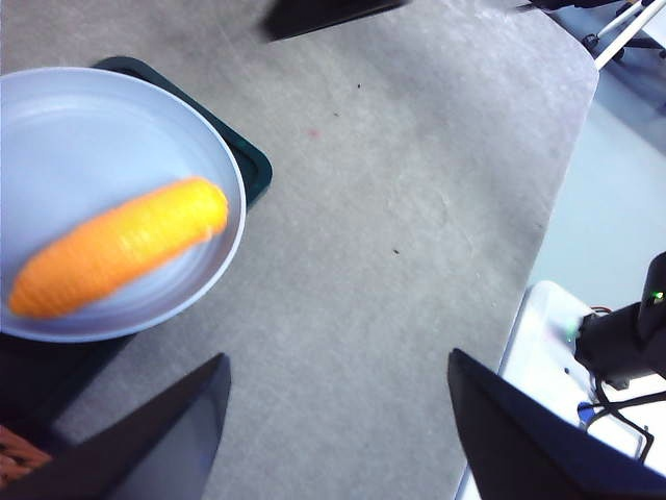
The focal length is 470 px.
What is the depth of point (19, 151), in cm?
32.4
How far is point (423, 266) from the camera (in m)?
0.426
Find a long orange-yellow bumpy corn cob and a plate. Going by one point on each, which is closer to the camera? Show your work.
Long orange-yellow bumpy corn cob: pixel (142, 233), depth: about 30.1 cm
Plate: pixel (94, 138), depth: about 34.8 cm
Compare the depths: 30.1 < 34.8
Closer to the camera: long orange-yellow bumpy corn cob
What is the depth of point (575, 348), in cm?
44.0
